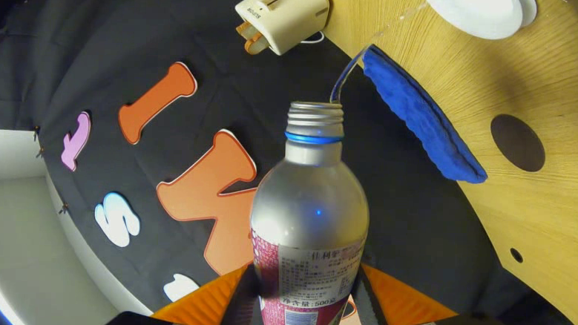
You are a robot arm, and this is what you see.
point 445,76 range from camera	9.7 inches
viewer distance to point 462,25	3.9 inches
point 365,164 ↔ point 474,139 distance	8.6 inches
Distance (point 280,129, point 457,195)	16.3 inches
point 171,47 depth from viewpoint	23.5 inches
